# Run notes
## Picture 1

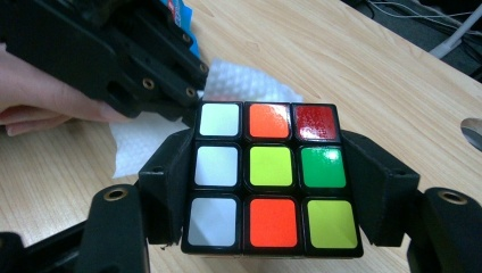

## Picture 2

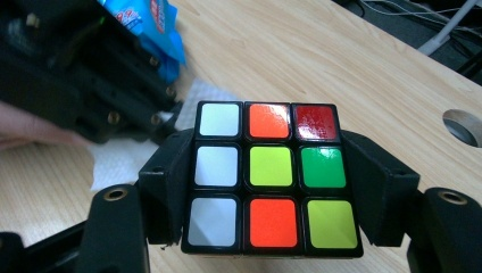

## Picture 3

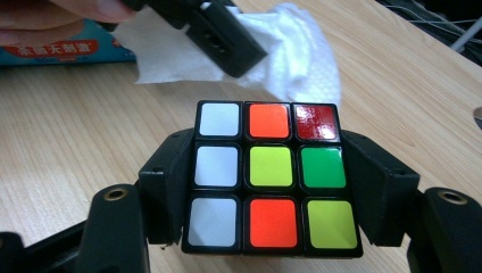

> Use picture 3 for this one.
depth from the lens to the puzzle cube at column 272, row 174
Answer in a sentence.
The puzzle cube at column 272, row 174 appears at a camera distance of 8.6 centimetres.
